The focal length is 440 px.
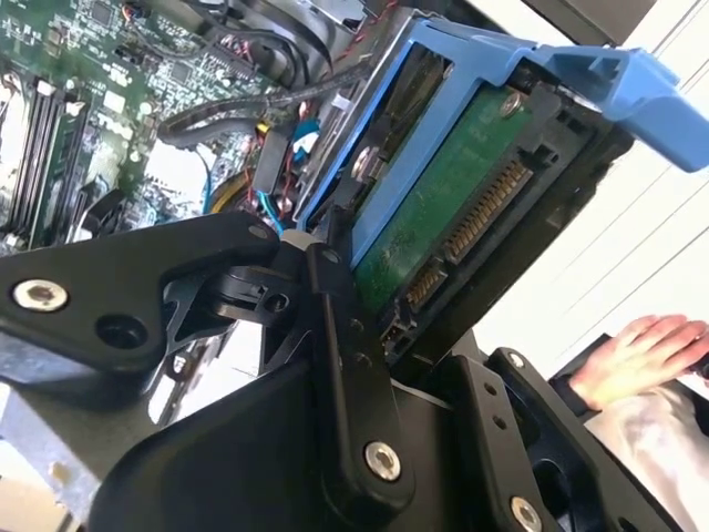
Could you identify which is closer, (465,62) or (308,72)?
(465,62)

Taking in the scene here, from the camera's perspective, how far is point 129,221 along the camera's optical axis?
37.7 centimetres

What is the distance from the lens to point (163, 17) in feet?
0.98

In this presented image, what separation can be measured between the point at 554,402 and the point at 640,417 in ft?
2.53

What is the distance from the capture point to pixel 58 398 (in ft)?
0.21

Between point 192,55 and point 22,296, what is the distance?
0.29 m

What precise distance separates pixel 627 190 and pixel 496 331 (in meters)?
0.18

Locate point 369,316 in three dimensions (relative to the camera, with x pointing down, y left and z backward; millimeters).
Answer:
(11, -4, -97)

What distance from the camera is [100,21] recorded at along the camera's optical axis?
0.30m

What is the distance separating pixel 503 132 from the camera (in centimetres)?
9.5

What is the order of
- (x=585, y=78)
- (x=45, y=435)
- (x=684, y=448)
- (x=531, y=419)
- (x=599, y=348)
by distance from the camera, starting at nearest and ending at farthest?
(x=45, y=435) → (x=585, y=78) → (x=531, y=419) → (x=599, y=348) → (x=684, y=448)

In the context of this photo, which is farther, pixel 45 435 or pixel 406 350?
pixel 406 350

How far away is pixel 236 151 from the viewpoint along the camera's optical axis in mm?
342

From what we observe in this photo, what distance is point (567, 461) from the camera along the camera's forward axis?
0.09 m

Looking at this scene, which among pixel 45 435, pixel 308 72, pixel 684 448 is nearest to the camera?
pixel 45 435

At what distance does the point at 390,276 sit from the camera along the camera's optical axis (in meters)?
0.11

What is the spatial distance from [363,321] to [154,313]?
0.04m

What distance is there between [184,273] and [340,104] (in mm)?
184

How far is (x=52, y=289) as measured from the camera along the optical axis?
6.6cm

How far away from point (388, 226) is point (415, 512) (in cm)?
7.6

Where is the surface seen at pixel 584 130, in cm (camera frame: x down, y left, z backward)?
(-2.5, -4.4, -8.3)

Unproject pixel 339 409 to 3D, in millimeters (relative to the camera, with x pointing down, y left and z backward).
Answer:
(23, 2, -70)

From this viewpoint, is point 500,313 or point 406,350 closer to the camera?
point 406,350
